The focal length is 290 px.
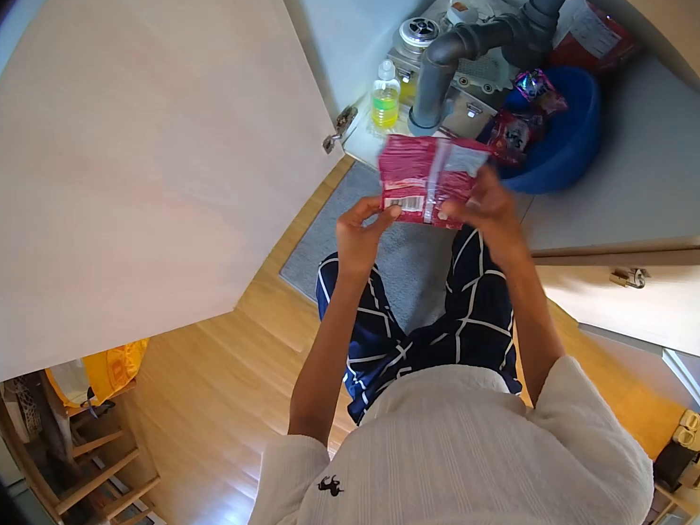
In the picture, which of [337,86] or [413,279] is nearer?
[337,86]

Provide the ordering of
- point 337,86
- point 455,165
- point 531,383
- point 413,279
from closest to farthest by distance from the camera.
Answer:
1. point 455,165
2. point 531,383
3. point 337,86
4. point 413,279

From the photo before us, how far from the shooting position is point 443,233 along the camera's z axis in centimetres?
74.5

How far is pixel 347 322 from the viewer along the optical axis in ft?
1.202

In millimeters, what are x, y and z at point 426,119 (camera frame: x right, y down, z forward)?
(132, -257, 465)

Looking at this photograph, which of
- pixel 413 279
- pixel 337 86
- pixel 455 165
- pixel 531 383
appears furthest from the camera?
pixel 413 279

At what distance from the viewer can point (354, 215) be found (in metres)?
0.371

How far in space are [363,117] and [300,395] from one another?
0.590 metres

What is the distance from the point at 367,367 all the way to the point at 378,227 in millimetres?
286

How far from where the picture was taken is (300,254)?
0.807 meters

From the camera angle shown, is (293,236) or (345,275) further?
(293,236)

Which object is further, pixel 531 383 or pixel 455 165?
pixel 531 383

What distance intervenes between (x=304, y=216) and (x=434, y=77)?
0.539 meters

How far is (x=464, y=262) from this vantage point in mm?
543

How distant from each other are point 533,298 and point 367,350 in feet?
1.064

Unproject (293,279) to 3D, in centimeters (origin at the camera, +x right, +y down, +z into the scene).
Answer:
(-16.1, 4.9, 81.4)

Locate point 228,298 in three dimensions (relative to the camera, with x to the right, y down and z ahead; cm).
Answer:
(-27.8, 8.2, 61.6)

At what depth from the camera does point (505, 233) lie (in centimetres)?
29.2

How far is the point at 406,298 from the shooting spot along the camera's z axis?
763 millimetres

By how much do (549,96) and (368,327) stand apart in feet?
2.166

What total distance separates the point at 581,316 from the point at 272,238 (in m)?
0.782

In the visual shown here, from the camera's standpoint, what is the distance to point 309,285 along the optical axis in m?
0.812

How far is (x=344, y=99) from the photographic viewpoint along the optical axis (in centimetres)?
51.1
